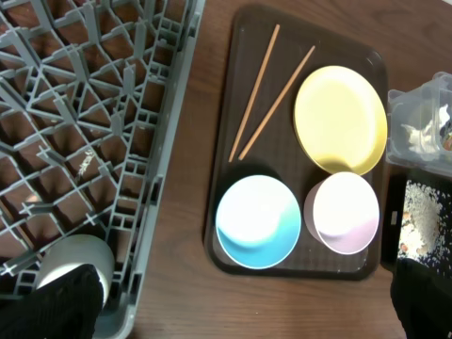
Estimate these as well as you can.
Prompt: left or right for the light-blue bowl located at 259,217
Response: I'm going with right.

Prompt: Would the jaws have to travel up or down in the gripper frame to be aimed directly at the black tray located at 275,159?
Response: In the gripper's own frame, the vertical direction toward the black tray located at 275,159 is down.

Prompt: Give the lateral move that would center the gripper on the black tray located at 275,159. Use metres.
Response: Just about 0.052 metres to the right.

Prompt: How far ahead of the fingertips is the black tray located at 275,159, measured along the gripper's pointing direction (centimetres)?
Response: Roughly 35.9 centimetres ahead of the tips.

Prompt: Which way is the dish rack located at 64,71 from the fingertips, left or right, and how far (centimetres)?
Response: Close to 21.4 centimetres to the left.

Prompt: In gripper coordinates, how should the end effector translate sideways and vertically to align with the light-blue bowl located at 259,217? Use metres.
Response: It's 0.026 metres to the right and 0.186 metres down in the gripper's frame.

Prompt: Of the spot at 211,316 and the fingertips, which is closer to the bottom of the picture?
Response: The spot at 211,316 is nearer the bottom of the picture than the fingertips.

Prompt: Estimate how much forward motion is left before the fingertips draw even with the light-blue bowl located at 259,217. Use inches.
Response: 11.7 inches forward.

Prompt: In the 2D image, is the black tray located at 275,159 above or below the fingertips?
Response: The black tray located at 275,159 appears above the fingertips in the 2D image.

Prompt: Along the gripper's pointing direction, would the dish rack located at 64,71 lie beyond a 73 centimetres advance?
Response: no

